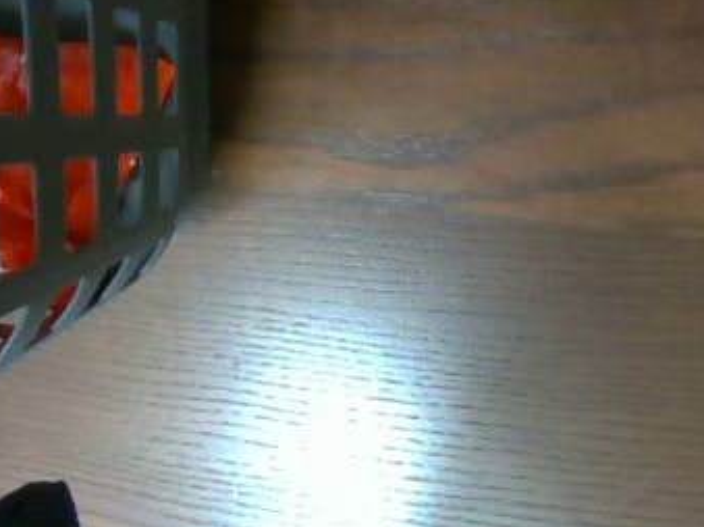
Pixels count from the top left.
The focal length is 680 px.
the point at <48, 256>-the point at <133, 511> closer to camera:
point at <48, 256>
camera range to the point at <486, 69> (centimetres):
22.7
sensor-to-point at <445, 247> distance (centimetres):
24.3
true distance the point at <322, 393> to the point at <613, 79> (centimetres):
15.8
the point at <322, 393> depth value (centimetres):
26.9
